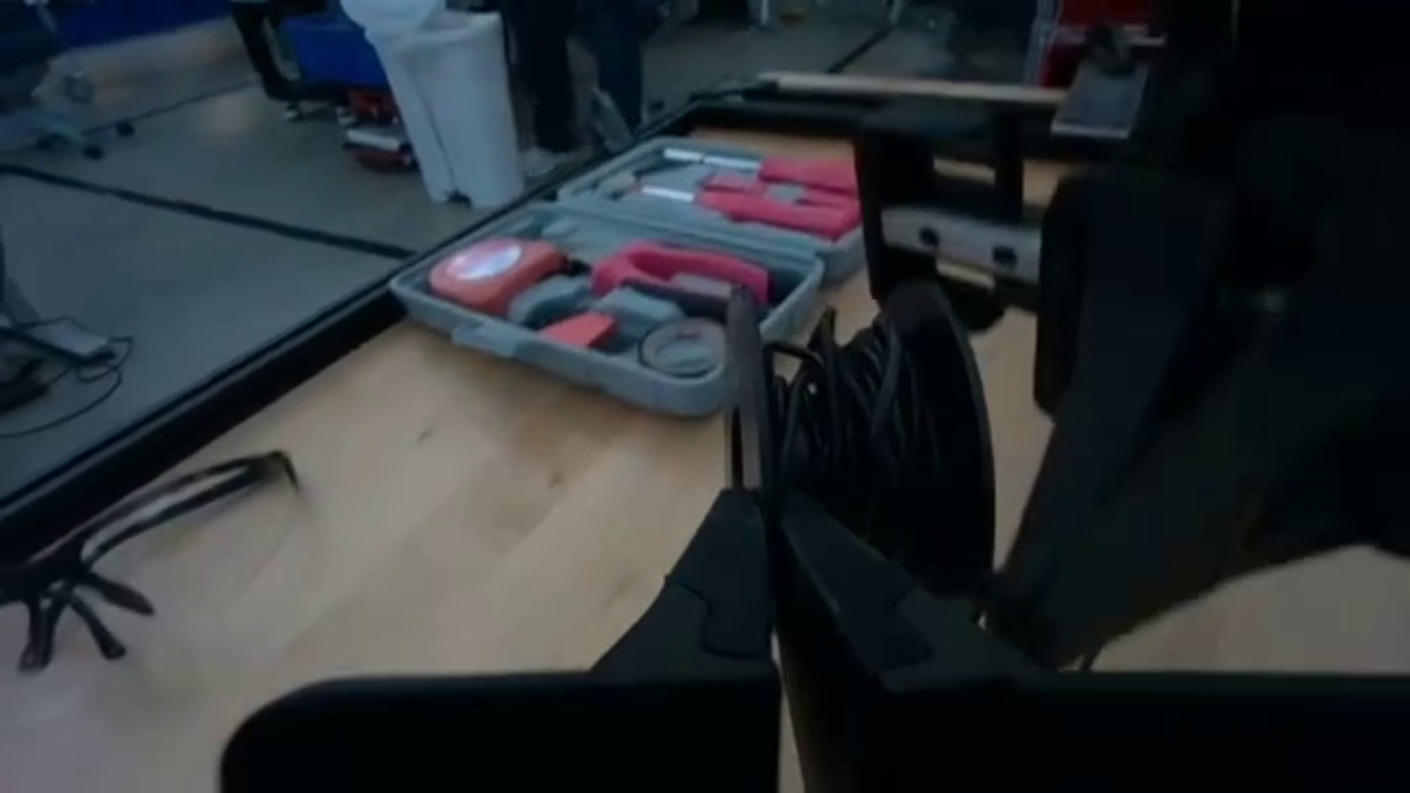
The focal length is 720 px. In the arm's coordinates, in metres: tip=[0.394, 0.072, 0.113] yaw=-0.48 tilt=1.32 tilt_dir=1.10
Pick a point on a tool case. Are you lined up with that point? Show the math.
Tool case: pixel (589, 230)
Where the gripper would land if it went straight down: below the picture
Error right in the picture ≈ -0.083 m
Error up in the picture ≈ 0.323 m
Picture right, in the arm's axes = (cos(yaw), sin(yaw)) = (cos(-0.48), sin(-0.48)) = (0.887, -0.462)
Picture up, in the arm's axes = (-sin(yaw), cos(yaw)) = (0.462, 0.887)
Move = error right × picture right + error up × picture up = -0.083 × (0.887, -0.462) + 0.323 × (0.462, 0.887) = (0.076, 0.325) m
Target = tip + move = (0.394, 0.072) + (0.076, 0.325) = (0.470, 0.397) m
Distance to move = √(0.076² + 0.325²) = 0.334 m
Lined up (within 0.02 m)? 0.334 ≥ 0.02, so no
